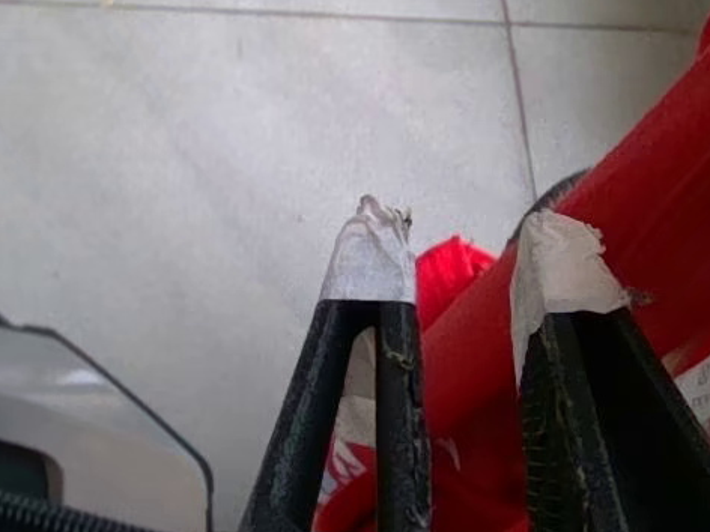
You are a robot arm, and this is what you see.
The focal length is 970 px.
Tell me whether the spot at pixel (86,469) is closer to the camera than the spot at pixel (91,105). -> Yes.
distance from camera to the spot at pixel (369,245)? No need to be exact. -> 0.11 metres.
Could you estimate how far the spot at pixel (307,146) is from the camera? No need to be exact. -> 1.07 metres.
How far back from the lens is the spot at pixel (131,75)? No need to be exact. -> 1.09 metres.
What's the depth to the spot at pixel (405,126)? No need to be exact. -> 1.09 metres.
